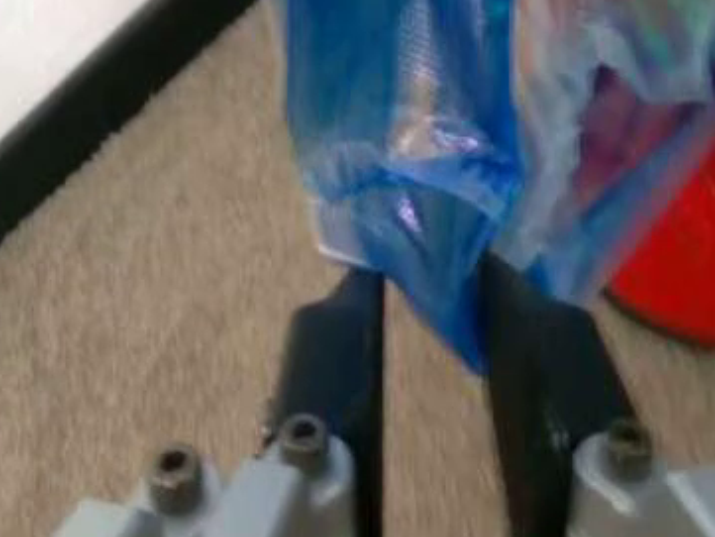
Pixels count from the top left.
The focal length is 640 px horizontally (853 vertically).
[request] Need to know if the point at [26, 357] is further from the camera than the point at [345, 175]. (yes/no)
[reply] Yes.
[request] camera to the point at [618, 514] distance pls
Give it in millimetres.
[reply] 81
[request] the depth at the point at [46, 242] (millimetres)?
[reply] 492
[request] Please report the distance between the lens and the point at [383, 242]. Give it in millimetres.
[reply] 127
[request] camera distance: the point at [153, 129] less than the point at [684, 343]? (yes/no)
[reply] No.
